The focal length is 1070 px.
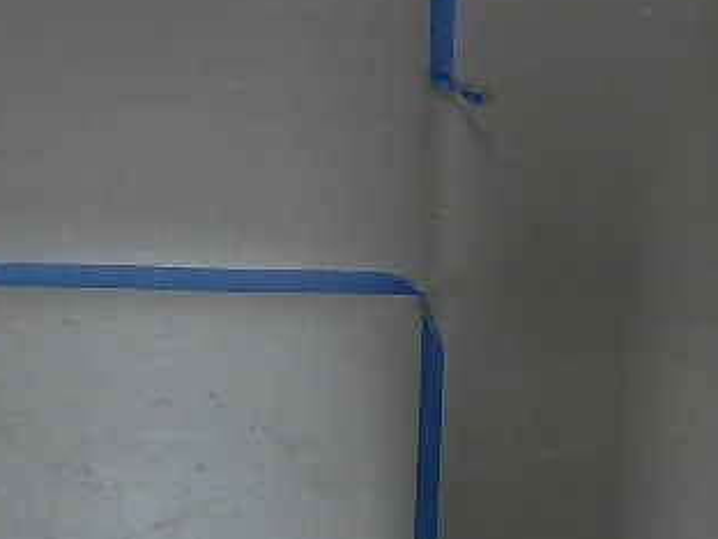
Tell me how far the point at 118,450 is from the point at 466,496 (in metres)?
0.155

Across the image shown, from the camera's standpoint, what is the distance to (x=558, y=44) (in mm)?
455

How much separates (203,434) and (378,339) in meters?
0.088

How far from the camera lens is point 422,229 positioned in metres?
0.461

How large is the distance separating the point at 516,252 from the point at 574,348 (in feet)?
0.162

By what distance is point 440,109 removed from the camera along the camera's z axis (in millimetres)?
458

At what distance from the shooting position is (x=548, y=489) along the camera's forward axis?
1.527 ft

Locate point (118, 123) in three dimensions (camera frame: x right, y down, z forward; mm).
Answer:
(-102, -62, 461)

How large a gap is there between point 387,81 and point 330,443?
158 millimetres

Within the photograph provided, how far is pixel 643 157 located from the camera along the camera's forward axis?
457 mm

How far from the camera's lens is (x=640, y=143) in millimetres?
457

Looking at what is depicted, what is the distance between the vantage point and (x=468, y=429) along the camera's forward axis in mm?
465

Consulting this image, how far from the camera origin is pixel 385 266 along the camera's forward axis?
1.515ft

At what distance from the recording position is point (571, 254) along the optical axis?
46.0 cm

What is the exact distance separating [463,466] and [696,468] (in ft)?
0.337

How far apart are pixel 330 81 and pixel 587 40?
0.110 metres

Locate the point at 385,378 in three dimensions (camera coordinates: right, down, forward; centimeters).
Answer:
(1.2, 4.8, 46.5)

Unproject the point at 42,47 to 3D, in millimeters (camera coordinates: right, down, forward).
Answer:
(-133, -93, 460)
